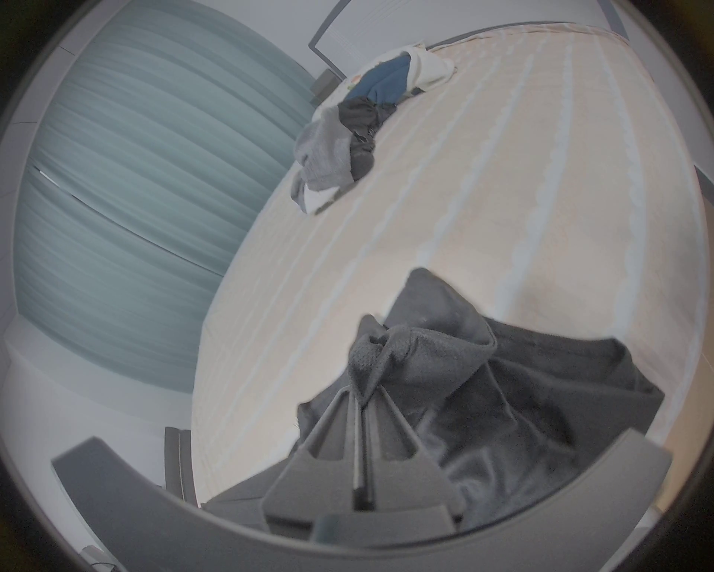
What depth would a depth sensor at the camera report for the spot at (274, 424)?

22 cm

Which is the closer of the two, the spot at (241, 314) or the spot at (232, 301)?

the spot at (241, 314)

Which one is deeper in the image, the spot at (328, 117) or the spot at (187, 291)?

the spot at (187, 291)

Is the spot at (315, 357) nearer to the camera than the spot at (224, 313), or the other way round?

the spot at (315, 357)

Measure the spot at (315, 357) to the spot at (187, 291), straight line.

171 cm

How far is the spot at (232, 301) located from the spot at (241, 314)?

19 cm

